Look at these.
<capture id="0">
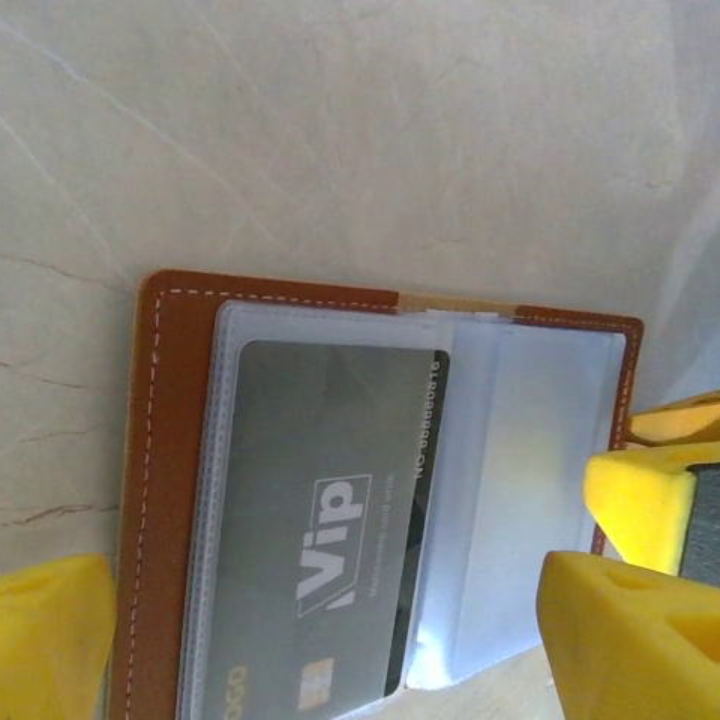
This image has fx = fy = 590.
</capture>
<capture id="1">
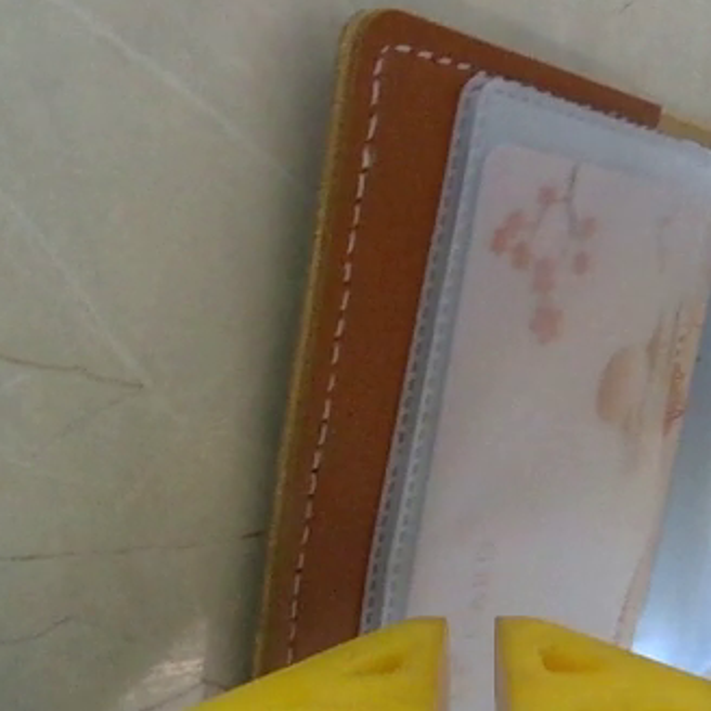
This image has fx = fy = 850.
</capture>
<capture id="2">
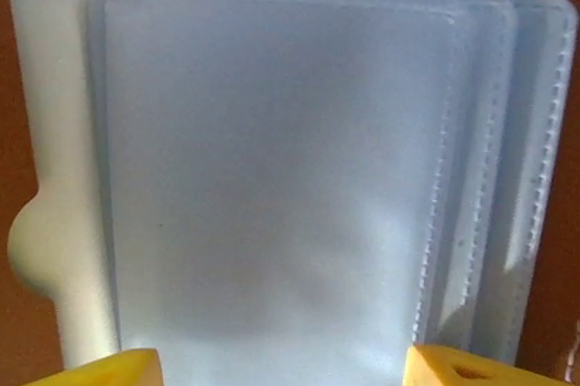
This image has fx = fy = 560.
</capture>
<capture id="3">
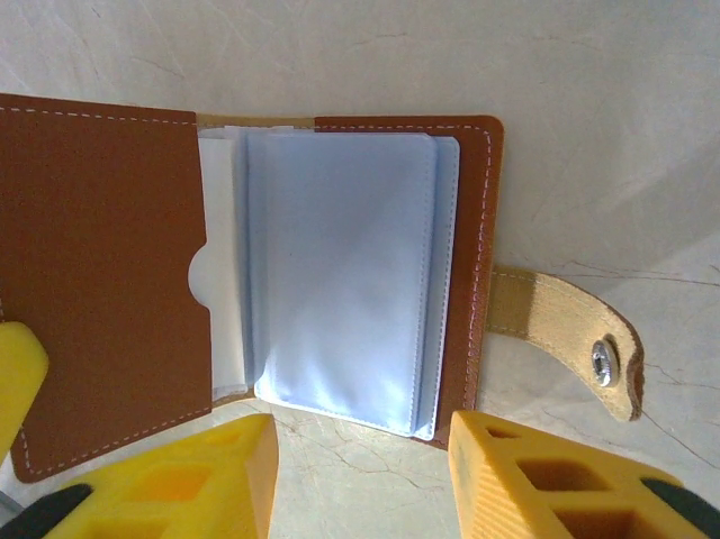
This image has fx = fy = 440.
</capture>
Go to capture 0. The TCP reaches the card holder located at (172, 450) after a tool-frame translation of 27 mm left, 13 mm up and 19 mm forward.
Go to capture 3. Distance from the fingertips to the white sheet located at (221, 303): 84 mm.
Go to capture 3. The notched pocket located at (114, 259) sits 128 mm from the camera.
